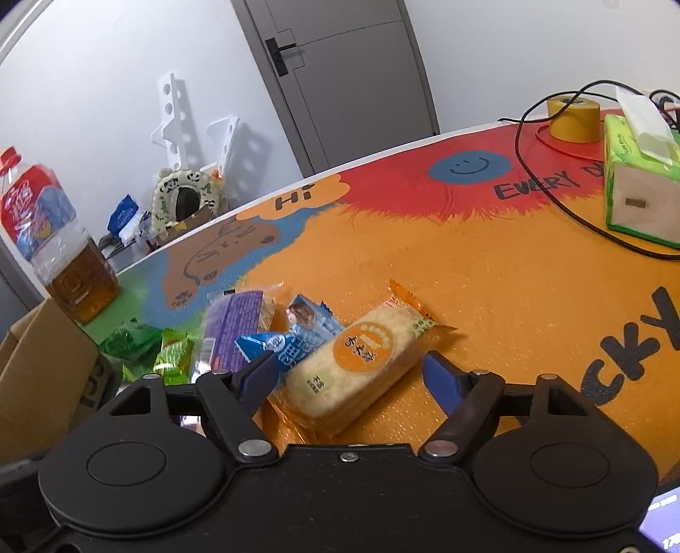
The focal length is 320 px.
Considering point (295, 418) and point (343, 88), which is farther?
point (343, 88)

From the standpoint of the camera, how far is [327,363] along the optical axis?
0.145 metres

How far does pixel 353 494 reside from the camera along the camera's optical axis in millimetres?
46

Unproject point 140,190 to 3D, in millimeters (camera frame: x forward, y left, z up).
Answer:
(1589, 1276, 555)

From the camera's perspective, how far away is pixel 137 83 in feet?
3.960

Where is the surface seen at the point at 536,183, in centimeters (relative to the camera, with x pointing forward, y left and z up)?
(24.1, -16.9, 8.8)

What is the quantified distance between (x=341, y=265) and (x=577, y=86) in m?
0.866

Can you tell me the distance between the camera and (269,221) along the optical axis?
0.360 m

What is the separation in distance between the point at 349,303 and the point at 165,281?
257 millimetres

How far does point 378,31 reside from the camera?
1.310m

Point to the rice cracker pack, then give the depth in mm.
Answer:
(353, 362), 144 mm

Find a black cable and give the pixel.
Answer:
(553,199)

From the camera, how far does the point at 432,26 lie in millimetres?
1107

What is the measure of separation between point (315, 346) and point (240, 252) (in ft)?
0.645

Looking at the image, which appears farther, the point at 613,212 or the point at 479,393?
the point at 613,212

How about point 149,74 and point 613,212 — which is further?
point 149,74

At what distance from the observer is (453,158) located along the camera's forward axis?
0.343 m

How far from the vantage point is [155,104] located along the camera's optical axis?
1.314m

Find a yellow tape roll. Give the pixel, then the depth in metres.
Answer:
(574, 119), 0.278 metres

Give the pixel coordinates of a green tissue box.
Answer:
[638,183]

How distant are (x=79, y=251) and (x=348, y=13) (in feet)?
5.494
